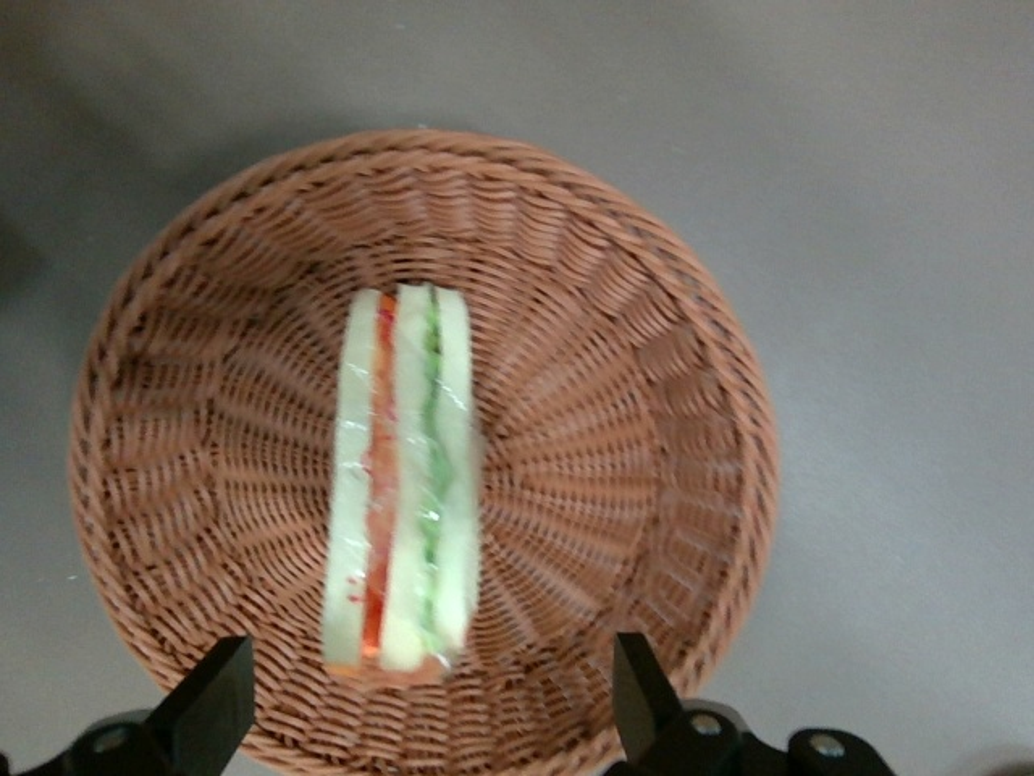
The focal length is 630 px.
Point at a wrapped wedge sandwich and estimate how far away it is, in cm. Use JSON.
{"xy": [401, 476], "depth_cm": 23.2}
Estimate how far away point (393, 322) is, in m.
0.248
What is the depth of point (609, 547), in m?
0.304
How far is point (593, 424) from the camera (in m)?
0.292
